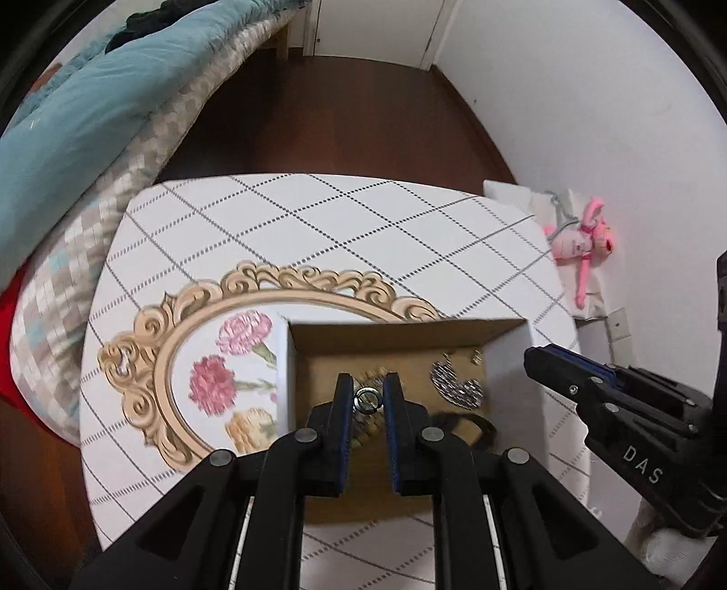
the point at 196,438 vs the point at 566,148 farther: the point at 566,148
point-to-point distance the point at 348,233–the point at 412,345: 13 centimeters
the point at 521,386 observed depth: 19 centimeters
